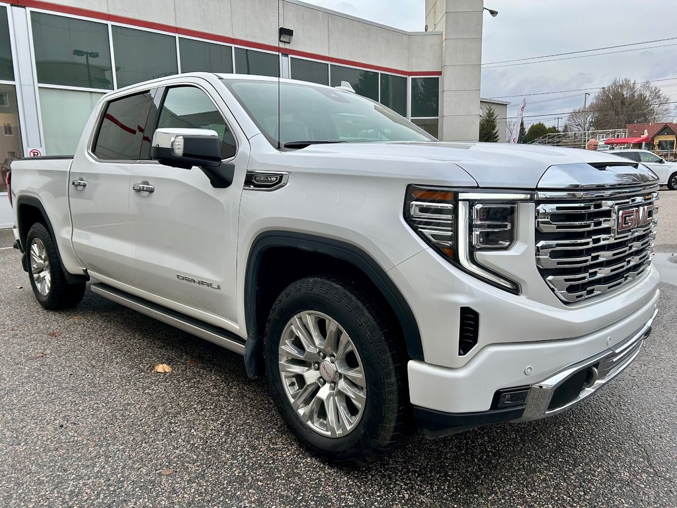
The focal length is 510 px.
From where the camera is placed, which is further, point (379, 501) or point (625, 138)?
point (625, 138)

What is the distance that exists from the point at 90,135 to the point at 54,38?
31.3 feet

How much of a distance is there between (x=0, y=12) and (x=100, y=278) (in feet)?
32.9

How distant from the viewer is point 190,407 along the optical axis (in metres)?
3.01

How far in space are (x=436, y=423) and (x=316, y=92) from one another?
7.67 feet

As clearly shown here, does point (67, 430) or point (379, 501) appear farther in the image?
point (67, 430)

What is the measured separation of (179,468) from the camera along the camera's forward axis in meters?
2.41

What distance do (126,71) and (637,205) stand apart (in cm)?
1310

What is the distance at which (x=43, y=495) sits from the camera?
7.30 feet

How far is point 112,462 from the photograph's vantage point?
97.0 inches

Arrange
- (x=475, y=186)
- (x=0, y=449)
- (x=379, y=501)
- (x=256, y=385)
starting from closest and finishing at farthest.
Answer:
(x=475, y=186) → (x=379, y=501) → (x=0, y=449) → (x=256, y=385)

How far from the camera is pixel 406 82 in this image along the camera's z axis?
20.2 m

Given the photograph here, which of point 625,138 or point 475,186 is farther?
point 625,138

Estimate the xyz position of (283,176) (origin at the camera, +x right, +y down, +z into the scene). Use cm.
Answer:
(-26, -36, 241)

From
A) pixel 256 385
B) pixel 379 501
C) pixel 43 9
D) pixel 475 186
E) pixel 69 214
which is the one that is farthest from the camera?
pixel 43 9

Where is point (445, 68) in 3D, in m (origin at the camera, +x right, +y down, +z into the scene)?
(4.27, -7.42, 20.41)

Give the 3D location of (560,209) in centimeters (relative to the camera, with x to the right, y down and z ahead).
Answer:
(83, -17, 190)

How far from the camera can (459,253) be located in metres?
1.84

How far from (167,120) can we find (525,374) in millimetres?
2705

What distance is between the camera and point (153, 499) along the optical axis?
2197 millimetres

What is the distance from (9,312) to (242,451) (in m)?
3.65

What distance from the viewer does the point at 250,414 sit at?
2.93 m

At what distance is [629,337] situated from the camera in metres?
2.29
